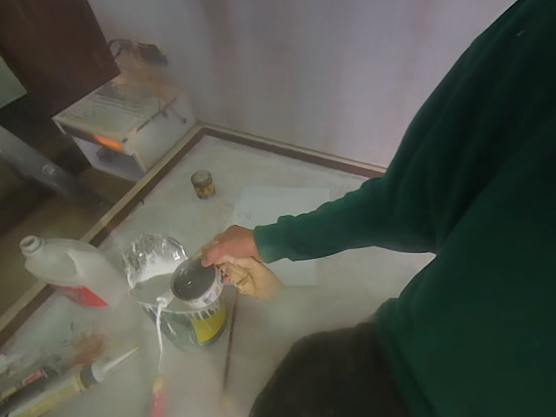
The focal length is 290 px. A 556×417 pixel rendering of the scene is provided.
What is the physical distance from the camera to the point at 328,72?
1040 millimetres

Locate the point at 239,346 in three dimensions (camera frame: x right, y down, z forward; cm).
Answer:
(-9.8, 35.1, 74.8)

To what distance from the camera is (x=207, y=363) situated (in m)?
0.737

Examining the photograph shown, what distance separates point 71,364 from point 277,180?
828 millimetres

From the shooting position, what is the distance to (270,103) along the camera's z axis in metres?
1.131

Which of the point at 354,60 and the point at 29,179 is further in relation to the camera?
the point at 29,179

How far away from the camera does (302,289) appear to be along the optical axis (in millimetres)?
837

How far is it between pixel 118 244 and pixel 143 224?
104 millimetres

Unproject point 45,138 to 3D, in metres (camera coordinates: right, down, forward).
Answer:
(-1.593, -0.480, 2.018)

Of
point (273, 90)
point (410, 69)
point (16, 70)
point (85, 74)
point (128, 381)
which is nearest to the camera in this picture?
point (128, 381)

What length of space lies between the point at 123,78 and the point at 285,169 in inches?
29.62

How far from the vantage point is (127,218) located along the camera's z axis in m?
1.041

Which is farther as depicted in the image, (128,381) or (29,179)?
(29,179)

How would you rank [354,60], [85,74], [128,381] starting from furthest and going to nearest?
1. [85,74]
2. [354,60]
3. [128,381]

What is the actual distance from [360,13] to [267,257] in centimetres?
70.7

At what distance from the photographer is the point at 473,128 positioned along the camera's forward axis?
0.218 meters

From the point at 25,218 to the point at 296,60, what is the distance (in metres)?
1.522

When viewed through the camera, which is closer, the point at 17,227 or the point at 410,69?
the point at 410,69

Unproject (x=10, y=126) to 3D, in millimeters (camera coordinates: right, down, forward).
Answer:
(-1660, -506, 1825)

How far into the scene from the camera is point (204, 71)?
1.048 meters

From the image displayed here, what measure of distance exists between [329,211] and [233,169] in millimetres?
775

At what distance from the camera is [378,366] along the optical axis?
1.519 feet

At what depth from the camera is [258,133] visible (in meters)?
1.231
